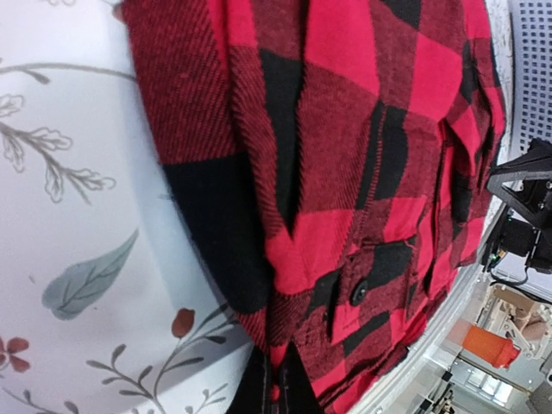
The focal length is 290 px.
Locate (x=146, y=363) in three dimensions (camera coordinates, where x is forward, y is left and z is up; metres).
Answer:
(0.076, 0.039, -0.050)

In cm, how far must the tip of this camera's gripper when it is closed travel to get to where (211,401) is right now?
3.8

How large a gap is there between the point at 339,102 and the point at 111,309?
0.083 metres

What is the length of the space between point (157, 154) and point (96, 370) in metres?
0.065

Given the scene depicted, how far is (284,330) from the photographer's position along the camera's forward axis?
8.3 centimetres

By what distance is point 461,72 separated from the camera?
12.3 centimetres

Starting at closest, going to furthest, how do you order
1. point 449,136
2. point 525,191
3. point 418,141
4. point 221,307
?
1. point 221,307
2. point 418,141
3. point 449,136
4. point 525,191

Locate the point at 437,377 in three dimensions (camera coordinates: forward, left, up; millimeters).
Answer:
(547, -396, -419)

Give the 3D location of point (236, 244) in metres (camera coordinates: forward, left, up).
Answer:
(0.073, 0.009, -0.010)

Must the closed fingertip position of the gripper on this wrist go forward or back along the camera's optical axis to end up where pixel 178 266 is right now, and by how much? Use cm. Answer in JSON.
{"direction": "back", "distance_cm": 1.8}

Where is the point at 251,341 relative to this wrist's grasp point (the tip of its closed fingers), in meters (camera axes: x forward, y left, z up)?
(0.009, 0.009, 0.000)

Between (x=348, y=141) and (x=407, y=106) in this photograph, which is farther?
(x=407, y=106)

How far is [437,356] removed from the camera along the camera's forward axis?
0.397 metres

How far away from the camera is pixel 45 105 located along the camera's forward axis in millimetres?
46

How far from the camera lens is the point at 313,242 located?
82 millimetres

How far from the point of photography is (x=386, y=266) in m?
0.123

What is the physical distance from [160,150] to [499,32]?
14.70 inches

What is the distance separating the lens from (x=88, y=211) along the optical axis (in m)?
0.058

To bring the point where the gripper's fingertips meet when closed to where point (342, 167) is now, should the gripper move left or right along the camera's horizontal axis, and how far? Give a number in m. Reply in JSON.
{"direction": "right", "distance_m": 0.020}

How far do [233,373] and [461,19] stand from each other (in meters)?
0.208

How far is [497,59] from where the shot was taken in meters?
0.226

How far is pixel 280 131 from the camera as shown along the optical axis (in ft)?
0.225

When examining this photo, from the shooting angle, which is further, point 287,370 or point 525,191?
point 525,191

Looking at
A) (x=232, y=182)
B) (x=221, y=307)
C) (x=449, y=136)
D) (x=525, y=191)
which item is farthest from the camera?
(x=525, y=191)

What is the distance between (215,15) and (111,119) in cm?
3.2

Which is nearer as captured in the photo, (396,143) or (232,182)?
(232,182)

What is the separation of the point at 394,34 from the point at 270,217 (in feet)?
0.264
